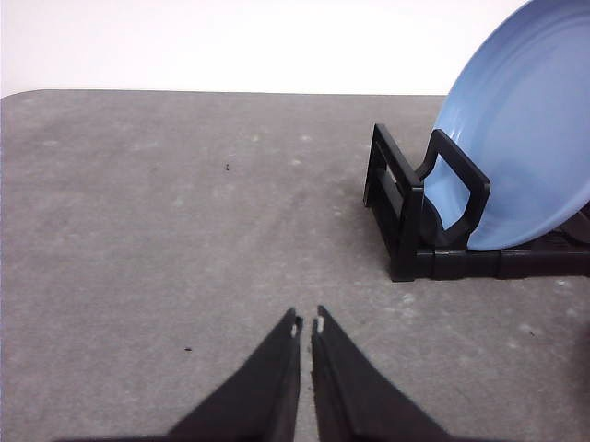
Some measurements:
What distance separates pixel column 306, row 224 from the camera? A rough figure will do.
The depth is 0.38 m.
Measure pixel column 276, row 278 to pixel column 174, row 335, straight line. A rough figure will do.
Somewhere around 0.08 m.
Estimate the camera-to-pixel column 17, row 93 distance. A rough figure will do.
About 0.67 m.
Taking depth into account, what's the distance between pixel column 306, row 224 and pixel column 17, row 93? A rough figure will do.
It comes to 0.58 m.
